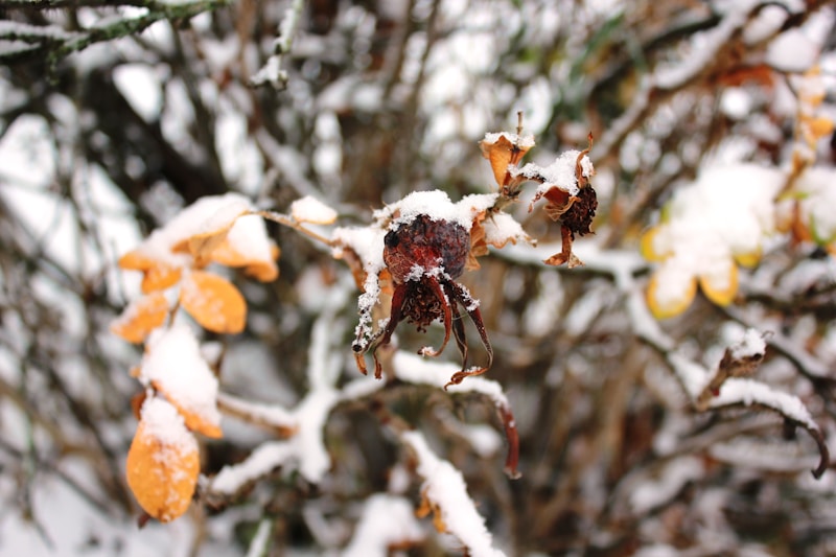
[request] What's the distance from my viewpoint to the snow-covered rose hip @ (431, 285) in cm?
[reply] 16.7 cm
